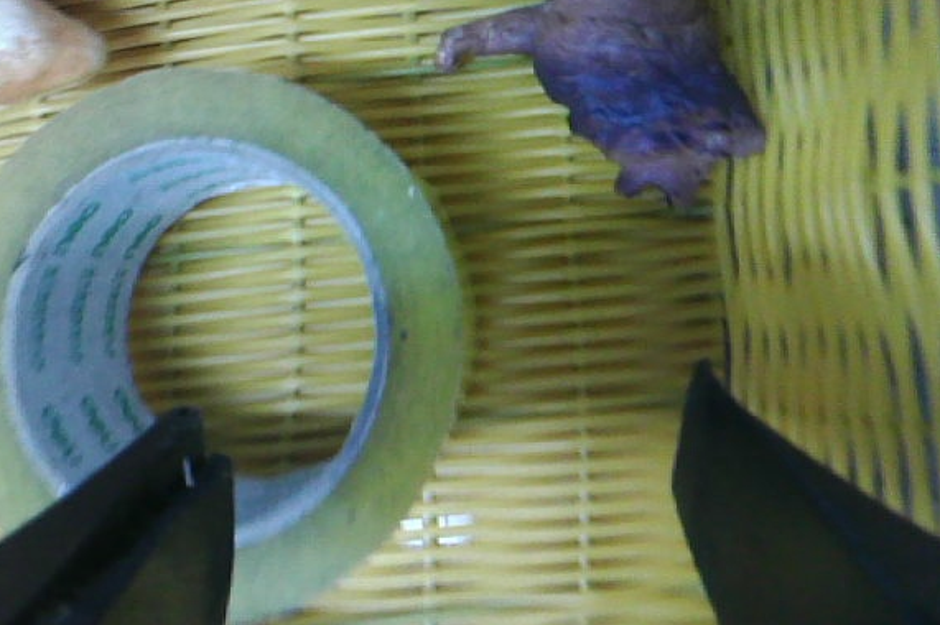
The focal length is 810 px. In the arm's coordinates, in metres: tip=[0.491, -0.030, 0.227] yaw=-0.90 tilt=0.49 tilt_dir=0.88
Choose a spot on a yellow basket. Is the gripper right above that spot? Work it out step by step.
Yellow basket: pixel (540, 541)
Spot straight below the gripper: (490, 406)
Gap right in the picture ≈ 0.012 m
Gap up in the picture ≈ -0.034 m
Picture right, in the arm's axes = (cos(yaw), sin(yaw)) = (cos(-0.90), sin(-0.90)) = (0.622, -0.783)
Picture up, in the arm's axes = (-sin(yaw), cos(yaw)) = (0.783, 0.622)
Move = gap right * picture right + gap up * picture up = 0.012 * (0.622, -0.783) + (-0.034) * (0.783, 0.622) = (-0.019, -0.031) m
Target = tip + move = (0.491, -0.030) + (-0.019, -0.031) = (0.472, -0.061) m
Distance to move = sqrt((-0.019)^2 + (-0.031)^2) = 0.036 m
Lined up (within 0.02 m)? 0.036 >= 0.02, so no
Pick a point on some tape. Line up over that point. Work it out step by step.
Tape: pixel (38, 390)
Spot straight below the gripper: (490, 406)
Gap right in the picture ≈ -0.093 m
Gap up in the picture ≈ 0.008 m
Picture right, in the arm's axes = (cos(yaw), sin(yaw)) = (cos(-0.90), sin(-0.90)) = (0.622, -0.783)
Picture up, in the arm's axes = (-sin(yaw), cos(yaw)) = (0.783, 0.622)
Move = gap right * picture right + gap up * picture up = -0.093 * (0.622, -0.783) + 0.008 * (0.783, 0.622) = (-0.052, 0.078) m
Target = tip + move = (0.491, -0.030) + (-0.052, 0.078) = (0.439, 0.048) m
Distance to move = sqrt((-0.052)^2 + 0.078^2) = 0.094 m
Lined up already (within 0.02 m)? 0.094 >= 0.02, so no
